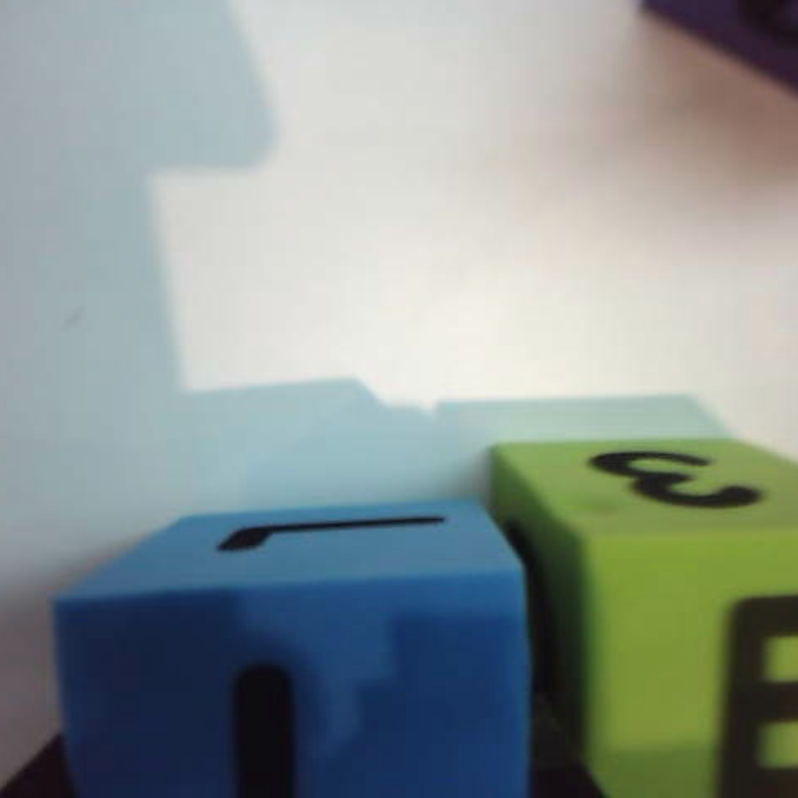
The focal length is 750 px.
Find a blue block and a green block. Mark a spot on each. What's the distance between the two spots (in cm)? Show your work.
Blue block: pixel (321, 652), depth ~ 7.3 cm
Green block: pixel (720, 589), depth ~ 9.2 cm
Difference across the image ~ 4.6 cm
Depth difference = 9.2 - 7.3 = 1.9 cm
Distance = sqrt(difference across the image**2 + depth difference**2) = sqrt(4.6**2 + 1.9**2) = 5.0 cm
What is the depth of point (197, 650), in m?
0.073
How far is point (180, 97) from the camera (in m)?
0.126
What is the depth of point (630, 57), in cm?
13.2
